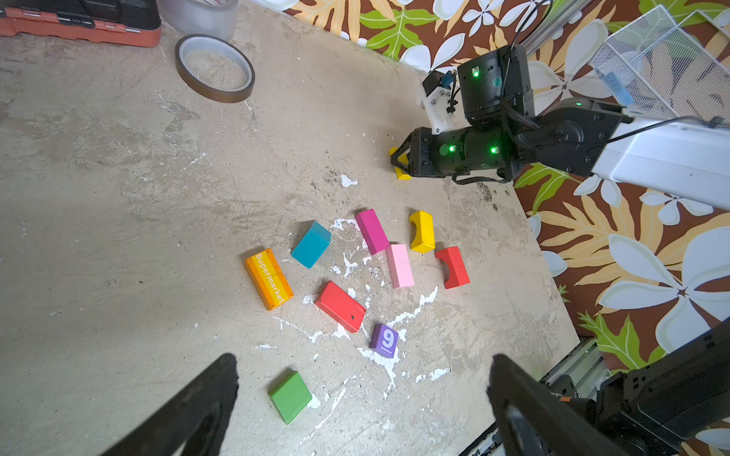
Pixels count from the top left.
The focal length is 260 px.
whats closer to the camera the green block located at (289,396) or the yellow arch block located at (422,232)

The green block, I think.

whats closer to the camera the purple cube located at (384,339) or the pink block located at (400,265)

The purple cube, I think.

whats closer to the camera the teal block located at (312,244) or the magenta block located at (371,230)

The teal block, I think.

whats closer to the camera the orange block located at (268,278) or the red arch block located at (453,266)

The orange block, I think.

